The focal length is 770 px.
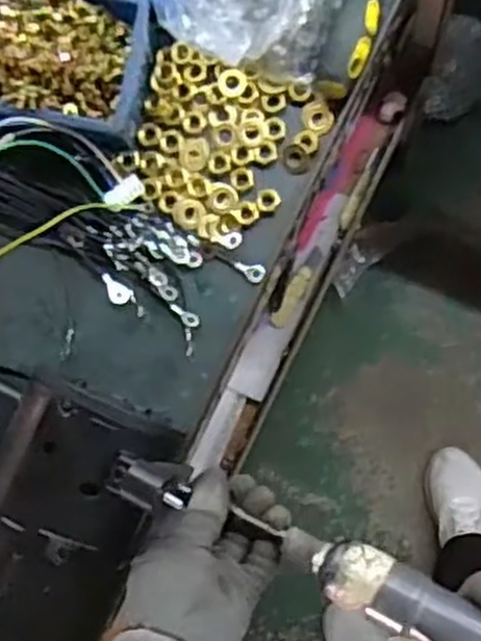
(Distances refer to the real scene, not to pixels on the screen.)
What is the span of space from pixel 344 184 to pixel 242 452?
1.154 feet

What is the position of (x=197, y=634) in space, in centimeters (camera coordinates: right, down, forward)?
(-2.5, 18.0, 42.9)

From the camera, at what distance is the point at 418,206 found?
1275 mm

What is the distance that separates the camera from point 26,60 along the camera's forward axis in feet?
1.755

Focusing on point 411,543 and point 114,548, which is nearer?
point 114,548

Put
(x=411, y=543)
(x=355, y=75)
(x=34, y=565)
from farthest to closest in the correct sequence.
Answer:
(x=411, y=543) → (x=355, y=75) → (x=34, y=565)

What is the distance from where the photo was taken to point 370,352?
1255mm

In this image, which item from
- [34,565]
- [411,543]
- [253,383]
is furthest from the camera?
[411,543]

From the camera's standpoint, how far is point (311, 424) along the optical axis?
1276 mm

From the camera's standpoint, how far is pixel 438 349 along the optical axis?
1.246 metres

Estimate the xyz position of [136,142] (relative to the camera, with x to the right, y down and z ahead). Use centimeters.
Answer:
(-7.4, -12.8, 58.3)

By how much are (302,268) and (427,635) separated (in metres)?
0.575

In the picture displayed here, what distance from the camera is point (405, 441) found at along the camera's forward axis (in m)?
1.234

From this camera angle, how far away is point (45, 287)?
58.4 centimetres

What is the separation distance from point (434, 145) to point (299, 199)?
0.770 meters

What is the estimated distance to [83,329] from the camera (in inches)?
22.98

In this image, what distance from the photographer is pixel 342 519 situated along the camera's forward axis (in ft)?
4.091

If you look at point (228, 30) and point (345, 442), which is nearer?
point (228, 30)

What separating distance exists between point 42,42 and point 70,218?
11.4cm

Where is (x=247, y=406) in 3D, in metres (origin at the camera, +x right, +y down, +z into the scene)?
(0.009, 0.107, 0.954)

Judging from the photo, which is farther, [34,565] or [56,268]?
[56,268]

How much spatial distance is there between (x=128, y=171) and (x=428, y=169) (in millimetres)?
798

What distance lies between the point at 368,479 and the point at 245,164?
2.579 feet
